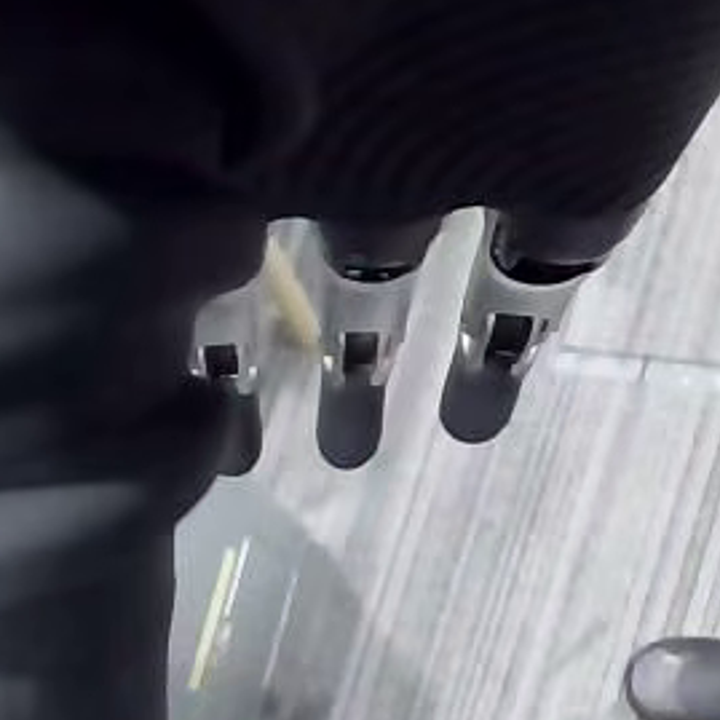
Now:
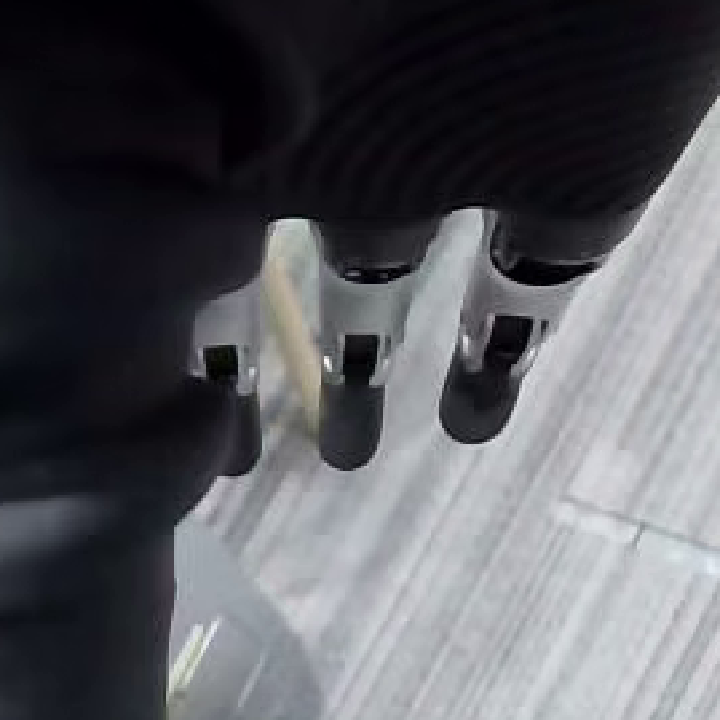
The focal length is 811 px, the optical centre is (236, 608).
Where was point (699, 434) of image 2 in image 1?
[685, 253]
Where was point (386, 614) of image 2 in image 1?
[406, 504]
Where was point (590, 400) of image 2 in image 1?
hidden
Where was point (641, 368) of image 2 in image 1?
hidden
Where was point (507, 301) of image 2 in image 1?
on the gripper
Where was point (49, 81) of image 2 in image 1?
on the gripper
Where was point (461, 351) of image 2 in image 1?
on the gripper
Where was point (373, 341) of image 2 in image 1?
on the gripper
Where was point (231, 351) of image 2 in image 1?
on the gripper
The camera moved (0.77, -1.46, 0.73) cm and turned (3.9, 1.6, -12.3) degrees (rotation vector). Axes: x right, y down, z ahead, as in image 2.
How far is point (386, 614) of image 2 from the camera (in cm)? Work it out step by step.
Match in image 1: (406, 504)
Lens distortion: small
With the camera's turn undone = (406, 504) rotated by (-3.9, -1.6, 12.3) degrees = (394, 595)
Disparity in y = 595 - 614 = -19 px
Pixels from centre = 595 - 608 = -13 px
Depth = (focal length * move down - pixels from centre * move ahead) / disparity = (811 * (-1.46) - (-13) * 0.73) / (-19) = (-1184.06 - (-9.49)) / (-19) = -1174.57 / (-19) = 61.8 cm
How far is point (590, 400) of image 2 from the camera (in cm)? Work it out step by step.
Match in image 1: hidden, so can't triangulate
Depth by eye ~ 63.2 cm
